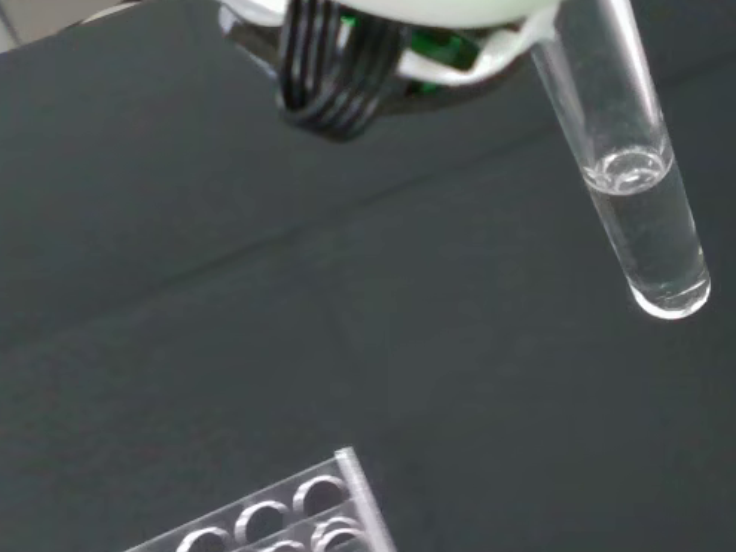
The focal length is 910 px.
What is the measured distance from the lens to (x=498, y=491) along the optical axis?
422 millimetres

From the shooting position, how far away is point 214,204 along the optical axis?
589 mm

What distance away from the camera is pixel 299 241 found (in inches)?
21.80

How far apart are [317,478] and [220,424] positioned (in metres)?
0.119

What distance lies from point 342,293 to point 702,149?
9.19 inches

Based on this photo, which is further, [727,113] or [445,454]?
[727,113]

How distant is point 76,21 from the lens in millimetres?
2047

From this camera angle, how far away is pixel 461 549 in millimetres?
406

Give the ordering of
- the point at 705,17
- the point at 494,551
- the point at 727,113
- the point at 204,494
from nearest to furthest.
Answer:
1. the point at 494,551
2. the point at 204,494
3. the point at 727,113
4. the point at 705,17

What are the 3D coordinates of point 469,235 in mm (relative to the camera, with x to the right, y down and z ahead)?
(60, -24, 534)

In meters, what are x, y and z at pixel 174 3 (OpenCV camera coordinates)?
(-0.161, -0.227, 0.767)

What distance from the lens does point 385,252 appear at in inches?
21.11

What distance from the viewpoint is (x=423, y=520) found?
41.9cm

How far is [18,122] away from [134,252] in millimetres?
191

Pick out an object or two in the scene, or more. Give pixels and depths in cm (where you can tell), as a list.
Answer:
- clear test tube (631, 171)
- black cloth (113, 305): 54.3 cm

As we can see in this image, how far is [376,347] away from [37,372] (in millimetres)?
195

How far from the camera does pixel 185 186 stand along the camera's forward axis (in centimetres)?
60.7

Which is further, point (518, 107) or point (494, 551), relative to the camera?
point (518, 107)
